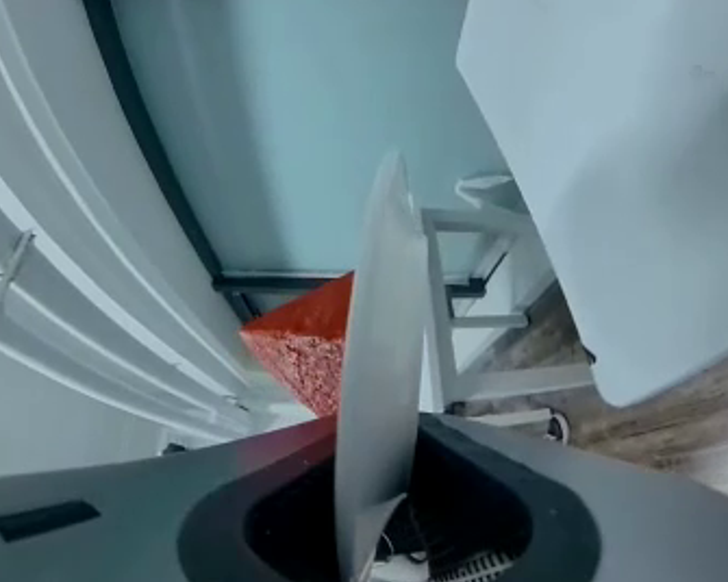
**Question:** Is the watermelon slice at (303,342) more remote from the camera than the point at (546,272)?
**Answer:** no

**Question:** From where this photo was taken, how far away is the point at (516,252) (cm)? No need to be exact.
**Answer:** 156 cm

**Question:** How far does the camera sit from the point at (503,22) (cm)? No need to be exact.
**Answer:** 30 cm

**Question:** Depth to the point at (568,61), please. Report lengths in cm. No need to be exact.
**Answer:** 20 cm

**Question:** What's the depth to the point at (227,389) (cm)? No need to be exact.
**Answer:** 274 cm

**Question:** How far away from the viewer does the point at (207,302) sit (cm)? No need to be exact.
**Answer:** 187 cm

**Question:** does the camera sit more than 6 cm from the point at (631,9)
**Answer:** yes

